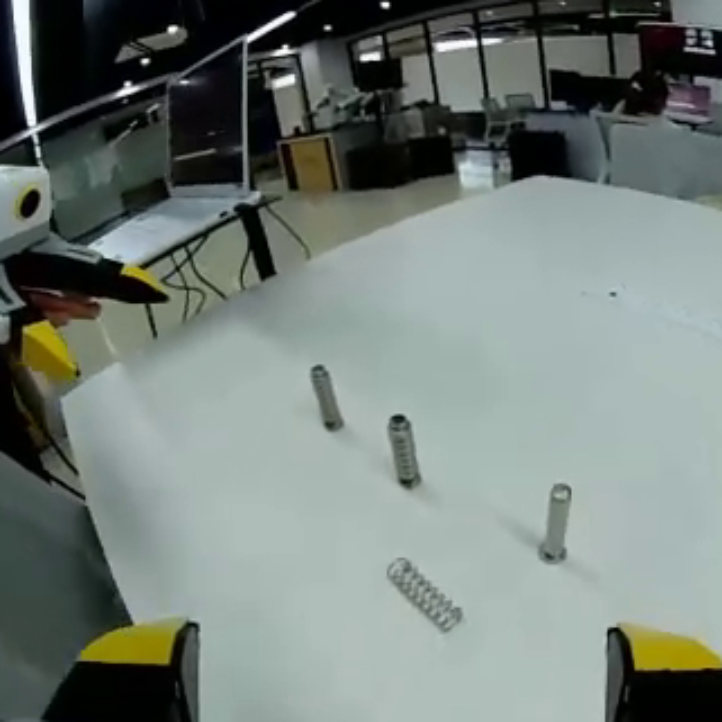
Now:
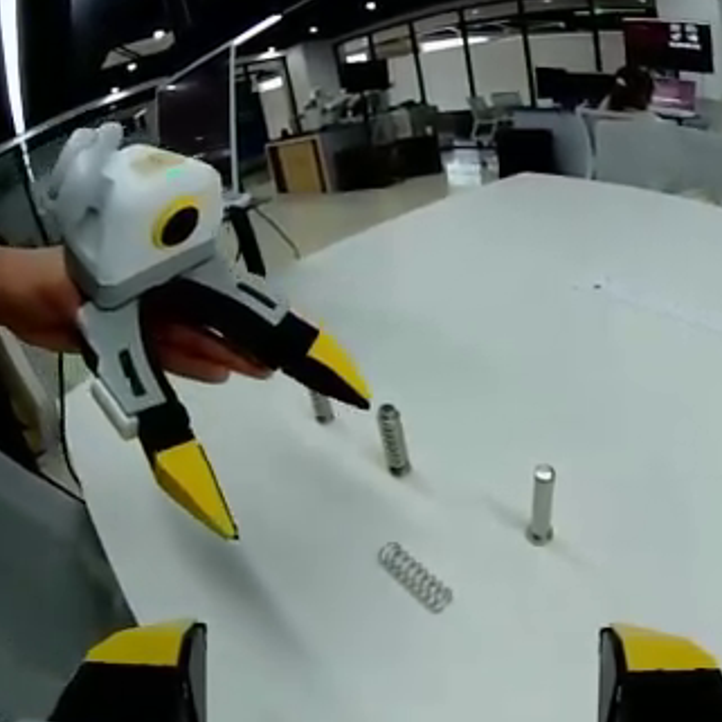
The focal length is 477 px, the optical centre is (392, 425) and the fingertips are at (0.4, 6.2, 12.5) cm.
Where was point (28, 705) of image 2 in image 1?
[23, 705]
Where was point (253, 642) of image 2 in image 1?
[256, 653]
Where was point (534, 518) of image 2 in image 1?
[547, 537]
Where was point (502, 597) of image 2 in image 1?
[512, 615]
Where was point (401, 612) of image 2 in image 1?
[409, 629]
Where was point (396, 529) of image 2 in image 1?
[406, 544]
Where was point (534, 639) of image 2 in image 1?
[543, 659]
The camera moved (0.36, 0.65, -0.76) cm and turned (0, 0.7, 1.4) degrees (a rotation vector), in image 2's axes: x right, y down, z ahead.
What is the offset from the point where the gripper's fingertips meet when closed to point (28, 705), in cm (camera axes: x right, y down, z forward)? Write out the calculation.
In image 1: (23, 705)
Lens distortion: too large to triangulate
Depth ≈ 19.0 cm
Right of the camera ≈ -22.5 cm
Down from the camera ≈ 17.3 cm
Offset = (right, down, depth) - fingertips = (-22.5, 17.3, 19.0) - (0.4, 6.2, 12.5) = (-22.9, 11.1, 6.5) cm
Would closing now pinch that exact spot? no
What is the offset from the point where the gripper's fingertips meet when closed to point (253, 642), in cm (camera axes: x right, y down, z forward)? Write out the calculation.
In image 1: (256, 653)
Lens distortion: too large to triangulate
Depth ≈ 25.7 cm
Right of the camera ≈ -8.4 cm
Down from the camera ≈ 13.0 cm
Offset = (right, down, depth) - fingertips = (-8.4, 13.0, 25.7) - (0.4, 6.2, 12.5) = (-8.8, 6.8, 13.2) cm
Would closing now pinch that exact spot? no
